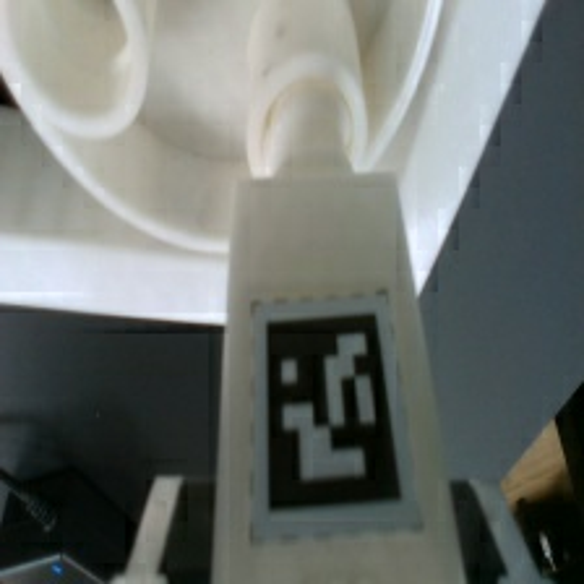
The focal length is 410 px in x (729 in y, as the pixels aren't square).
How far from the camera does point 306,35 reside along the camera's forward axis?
101 mm

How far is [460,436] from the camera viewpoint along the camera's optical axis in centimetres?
27.6

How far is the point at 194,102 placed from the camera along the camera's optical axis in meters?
0.125

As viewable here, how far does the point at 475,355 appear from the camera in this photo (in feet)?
0.750

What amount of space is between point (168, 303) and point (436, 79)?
90 mm

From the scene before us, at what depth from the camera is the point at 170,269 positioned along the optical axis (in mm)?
129

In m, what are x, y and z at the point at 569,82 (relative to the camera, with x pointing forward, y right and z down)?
(0.145, 0.096, -0.041)

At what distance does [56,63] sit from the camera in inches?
3.93

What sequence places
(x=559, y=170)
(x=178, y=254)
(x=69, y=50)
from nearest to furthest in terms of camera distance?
1. (x=69, y=50)
2. (x=178, y=254)
3. (x=559, y=170)

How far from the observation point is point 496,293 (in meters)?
0.202

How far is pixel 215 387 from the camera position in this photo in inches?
8.81

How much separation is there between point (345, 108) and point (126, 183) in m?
0.064

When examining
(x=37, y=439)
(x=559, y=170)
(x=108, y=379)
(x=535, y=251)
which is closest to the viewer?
(x=559, y=170)

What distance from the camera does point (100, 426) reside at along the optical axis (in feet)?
0.770

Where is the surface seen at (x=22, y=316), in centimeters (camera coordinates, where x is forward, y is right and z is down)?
(18.4, -12.2, 0.7)

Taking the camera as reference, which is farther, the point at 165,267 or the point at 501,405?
the point at 501,405

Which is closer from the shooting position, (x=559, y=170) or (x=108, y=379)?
(x=559, y=170)

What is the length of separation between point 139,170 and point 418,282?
93mm

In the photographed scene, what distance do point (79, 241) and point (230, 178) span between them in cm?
4.6

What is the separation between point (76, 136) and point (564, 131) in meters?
0.165

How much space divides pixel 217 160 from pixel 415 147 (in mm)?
62

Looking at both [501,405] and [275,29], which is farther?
[501,405]

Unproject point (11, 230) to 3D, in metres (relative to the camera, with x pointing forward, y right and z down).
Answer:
(0.118, -0.082, -0.009)
